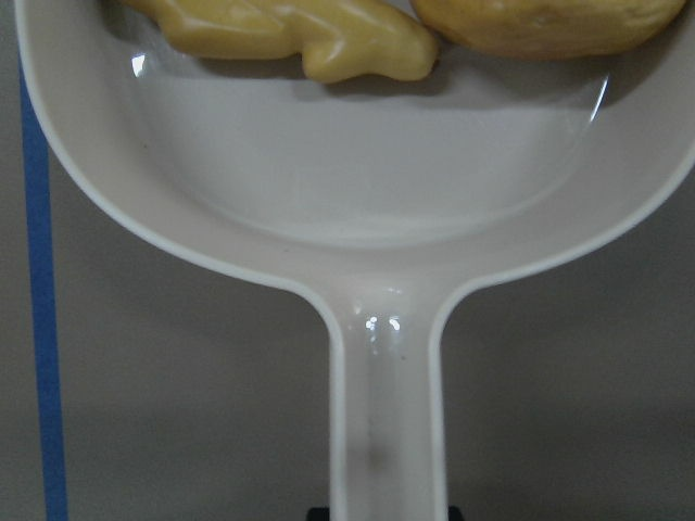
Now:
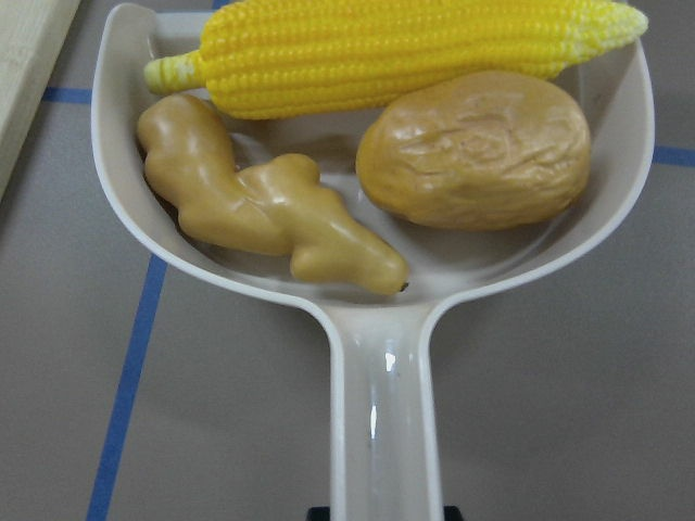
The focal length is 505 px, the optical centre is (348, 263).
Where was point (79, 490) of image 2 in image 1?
[23, 407]
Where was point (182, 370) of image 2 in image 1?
[104, 267]
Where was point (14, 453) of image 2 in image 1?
out of view
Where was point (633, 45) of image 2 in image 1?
out of view
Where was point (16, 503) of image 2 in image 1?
out of view
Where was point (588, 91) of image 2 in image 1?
out of view
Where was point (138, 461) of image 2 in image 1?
[80, 371]
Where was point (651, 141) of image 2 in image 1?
out of view
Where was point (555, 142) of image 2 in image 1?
out of view
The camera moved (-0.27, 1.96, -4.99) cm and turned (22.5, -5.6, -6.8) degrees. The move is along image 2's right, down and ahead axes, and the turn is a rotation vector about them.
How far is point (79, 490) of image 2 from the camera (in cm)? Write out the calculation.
Match in image 1: (23, 407)
Lens distortion: small
Without the rotation = (23, 407) rotated by (-22.5, 5.6, 6.8) degrees = (5, 596)
Parallax in y = 596 - 490 = 106 px
Pixels from centre = 596 - 263 = 333 px
Depth = (focal length · move down - pixels from centre · move ahead) / parallax = (505 · 1.96 - 333 · (-4.99)) / 106 = (989.8 - (-1661.67)) / 106 = 2651.47 / 106 = 25.0 cm
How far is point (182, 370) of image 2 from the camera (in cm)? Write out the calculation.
Match in image 1: (104, 267)
Lens distortion: small
Without the rotation = (104, 267) rotated by (-22.5, 5.6, 6.8) degrees = (137, 443)
Parallax in y = 443 - 370 = 73 px
Pixels from centre = 443 - 263 = 180 px
Depth = (focal length · move down - pixels from centre · move ahead) / parallax = (505 · 1.96 - 180 · (-4.99)) / 73 = (989.8 - (-898.2)) / 73 = 1888 / 73 = 25.9 cm
